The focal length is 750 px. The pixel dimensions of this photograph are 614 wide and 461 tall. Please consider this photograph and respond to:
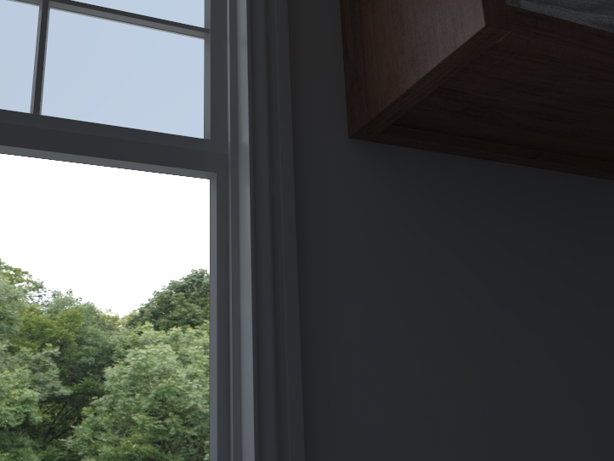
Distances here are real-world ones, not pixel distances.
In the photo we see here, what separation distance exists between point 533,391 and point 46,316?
12.9 metres

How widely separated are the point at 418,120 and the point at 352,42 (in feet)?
0.57

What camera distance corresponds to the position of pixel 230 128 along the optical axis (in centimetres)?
116

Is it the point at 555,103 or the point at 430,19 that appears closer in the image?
the point at 430,19

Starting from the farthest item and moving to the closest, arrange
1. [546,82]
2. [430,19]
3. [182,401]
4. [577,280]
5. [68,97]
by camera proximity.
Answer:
[182,401] → [68,97] → [577,280] → [546,82] → [430,19]

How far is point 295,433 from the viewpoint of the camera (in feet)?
3.33

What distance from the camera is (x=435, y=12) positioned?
1.02 m

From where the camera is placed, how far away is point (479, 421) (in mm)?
1177

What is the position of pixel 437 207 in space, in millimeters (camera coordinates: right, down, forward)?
(219, -38, 1264)

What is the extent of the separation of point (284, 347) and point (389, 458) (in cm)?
23

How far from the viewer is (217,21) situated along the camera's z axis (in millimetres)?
1264

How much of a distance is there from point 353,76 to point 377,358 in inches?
17.8

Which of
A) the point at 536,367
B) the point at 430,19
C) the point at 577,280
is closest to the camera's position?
the point at 430,19

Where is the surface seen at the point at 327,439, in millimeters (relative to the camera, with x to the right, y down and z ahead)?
(28, 290, 1061)

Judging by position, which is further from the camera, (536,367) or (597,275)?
(597,275)

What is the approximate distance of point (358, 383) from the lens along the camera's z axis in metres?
1.11

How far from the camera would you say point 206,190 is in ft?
48.3

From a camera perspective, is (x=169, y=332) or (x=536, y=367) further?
(x=169, y=332)

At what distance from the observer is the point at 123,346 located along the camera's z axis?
43.6ft

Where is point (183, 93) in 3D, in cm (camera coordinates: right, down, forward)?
(-50, -55, 300)

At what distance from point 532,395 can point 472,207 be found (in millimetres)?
324

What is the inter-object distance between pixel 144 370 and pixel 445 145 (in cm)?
1259

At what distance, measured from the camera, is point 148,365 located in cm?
1326
